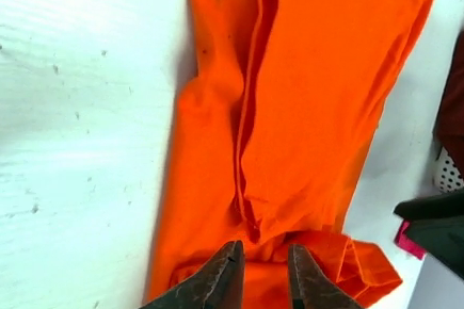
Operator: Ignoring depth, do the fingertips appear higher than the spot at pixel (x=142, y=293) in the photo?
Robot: Yes
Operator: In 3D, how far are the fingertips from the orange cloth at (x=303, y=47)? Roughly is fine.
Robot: Roughly 14 centimeters
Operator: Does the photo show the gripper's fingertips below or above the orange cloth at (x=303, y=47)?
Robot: Below
